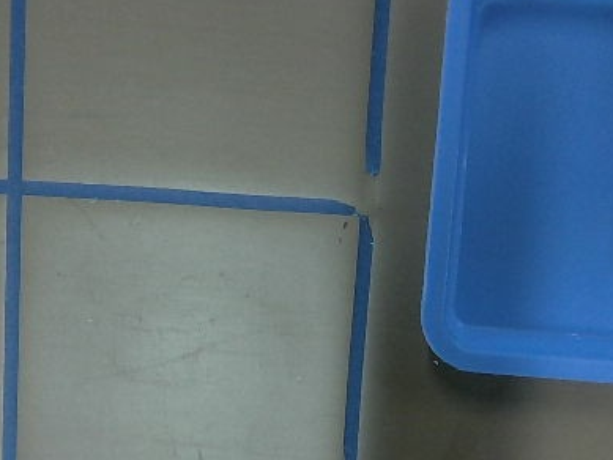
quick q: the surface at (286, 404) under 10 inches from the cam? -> no
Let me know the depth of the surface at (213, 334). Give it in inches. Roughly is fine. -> 20 inches
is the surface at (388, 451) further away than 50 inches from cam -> no
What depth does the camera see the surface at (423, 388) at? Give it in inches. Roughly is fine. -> 20 inches
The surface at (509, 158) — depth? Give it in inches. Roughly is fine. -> 19 inches
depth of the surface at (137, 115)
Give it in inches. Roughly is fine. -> 19 inches
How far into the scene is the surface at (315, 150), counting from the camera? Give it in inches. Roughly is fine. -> 19 inches
